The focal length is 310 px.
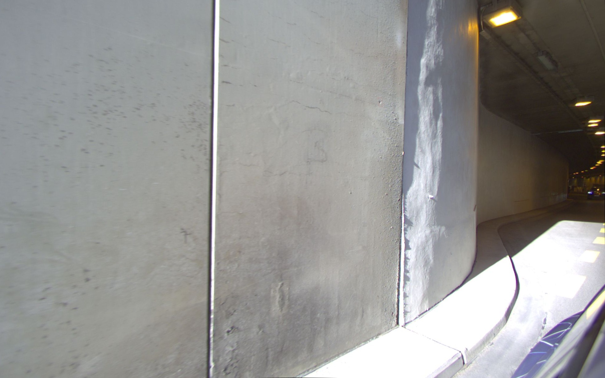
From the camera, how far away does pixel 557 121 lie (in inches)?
598

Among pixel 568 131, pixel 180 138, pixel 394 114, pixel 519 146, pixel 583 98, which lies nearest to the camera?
pixel 180 138

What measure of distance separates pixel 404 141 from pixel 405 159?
0.18 metres

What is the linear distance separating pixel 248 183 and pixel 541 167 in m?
23.7

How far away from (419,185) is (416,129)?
567mm

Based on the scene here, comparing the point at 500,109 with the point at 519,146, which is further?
the point at 519,146

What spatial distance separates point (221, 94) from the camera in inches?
72.9

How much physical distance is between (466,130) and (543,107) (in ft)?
36.1

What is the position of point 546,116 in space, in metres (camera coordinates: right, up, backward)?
(11.01, 2.95, -13.91)

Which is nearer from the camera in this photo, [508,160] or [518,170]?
[508,160]

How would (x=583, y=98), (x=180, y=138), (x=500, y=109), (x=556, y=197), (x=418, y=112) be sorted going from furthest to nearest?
(x=556, y=197) > (x=500, y=109) > (x=583, y=98) > (x=418, y=112) > (x=180, y=138)

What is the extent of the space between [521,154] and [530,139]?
82.7 inches

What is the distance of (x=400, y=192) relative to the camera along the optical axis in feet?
10.0

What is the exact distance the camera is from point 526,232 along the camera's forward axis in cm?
1004

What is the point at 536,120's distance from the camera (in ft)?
48.8

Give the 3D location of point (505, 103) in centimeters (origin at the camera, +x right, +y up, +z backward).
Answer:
(779, 297, -1176)

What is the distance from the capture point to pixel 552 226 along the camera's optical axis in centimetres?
1140

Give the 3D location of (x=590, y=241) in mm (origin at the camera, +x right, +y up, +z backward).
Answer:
(7888, -1466, -8454)

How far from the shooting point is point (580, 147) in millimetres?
25433

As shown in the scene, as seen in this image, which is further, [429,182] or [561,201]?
[561,201]

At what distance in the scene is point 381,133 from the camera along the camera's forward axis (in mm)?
2822

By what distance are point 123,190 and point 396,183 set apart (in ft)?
7.66

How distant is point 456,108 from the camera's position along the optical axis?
4.06 meters
